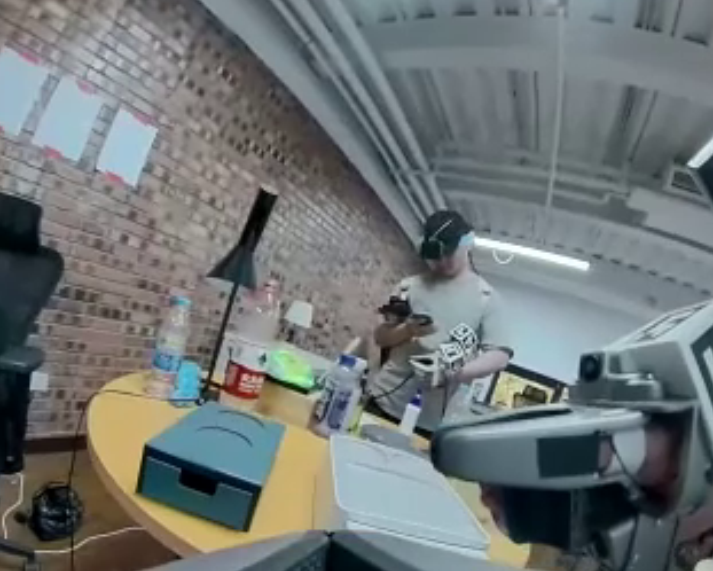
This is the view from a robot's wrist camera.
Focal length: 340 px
closer one? pixel (500, 498) / pixel (81, 489)
Reply in plain English.
Of pixel (81, 489) and pixel (500, 498), the one nearer the lens is pixel (500, 498).

How far away does pixel (461, 168) sit from the point where this was shot? Give it in m. Reply in plain English.
From the lens, pixel (461, 168) is about 3.05 m away.

Length of the straight line joining pixel (494, 397) and pixel (461, 168)? Give it in m. Reply in plain English.
The actual distance between pixel (494, 397) and pixel (461, 168) is close to 2.58 m.

At what distance from the camera does pixel (196, 315) appear? Give it in m. Reply in plain English.
Pixel (196, 315) is at a depth of 1.91 m.

